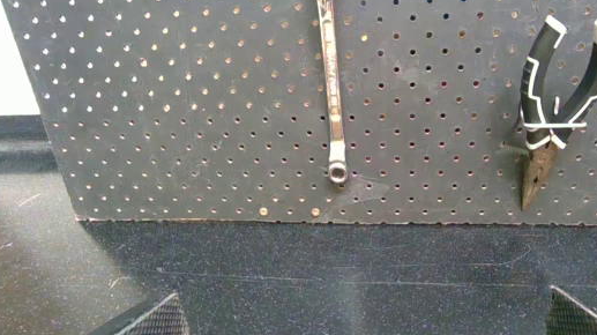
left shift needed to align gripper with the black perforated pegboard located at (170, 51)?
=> yes
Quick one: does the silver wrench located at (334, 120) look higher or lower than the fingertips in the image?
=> higher
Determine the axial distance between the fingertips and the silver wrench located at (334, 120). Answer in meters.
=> about 0.241 meters
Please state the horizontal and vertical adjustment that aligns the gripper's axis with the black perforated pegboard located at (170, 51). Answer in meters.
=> 0.178 meters left, 0.025 meters up
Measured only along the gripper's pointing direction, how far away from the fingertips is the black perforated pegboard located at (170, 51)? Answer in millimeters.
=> about 255 millimeters
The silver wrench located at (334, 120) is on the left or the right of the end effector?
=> left
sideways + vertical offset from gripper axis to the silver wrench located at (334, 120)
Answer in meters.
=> 0.034 meters left, 0.030 meters down
